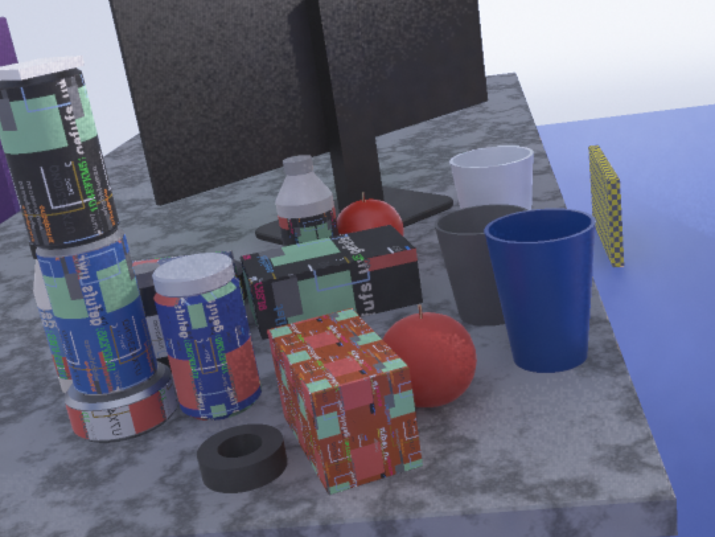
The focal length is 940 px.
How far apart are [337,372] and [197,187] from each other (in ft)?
1.613

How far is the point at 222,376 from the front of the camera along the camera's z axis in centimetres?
72.3

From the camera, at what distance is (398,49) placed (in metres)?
1.204

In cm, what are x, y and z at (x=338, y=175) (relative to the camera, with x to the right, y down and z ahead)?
(-2.3, -11.4, 115.7)

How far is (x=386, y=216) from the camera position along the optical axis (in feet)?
3.288

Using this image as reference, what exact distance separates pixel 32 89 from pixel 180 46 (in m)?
0.380

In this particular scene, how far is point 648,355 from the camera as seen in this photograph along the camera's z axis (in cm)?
242.5

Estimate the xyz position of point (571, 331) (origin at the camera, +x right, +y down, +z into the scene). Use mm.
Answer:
(165, 48, 717)

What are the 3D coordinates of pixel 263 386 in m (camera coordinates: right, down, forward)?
(-0.079, 0.099, 0.785)

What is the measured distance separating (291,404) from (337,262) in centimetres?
23.4

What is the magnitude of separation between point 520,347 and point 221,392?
23.6 cm

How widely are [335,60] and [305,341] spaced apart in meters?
0.531

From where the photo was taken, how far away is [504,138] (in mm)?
1535

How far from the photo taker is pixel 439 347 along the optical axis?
67.2 centimetres

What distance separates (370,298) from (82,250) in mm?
299

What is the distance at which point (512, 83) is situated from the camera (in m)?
2.018

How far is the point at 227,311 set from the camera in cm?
71.5

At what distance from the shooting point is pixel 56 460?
71.7 cm
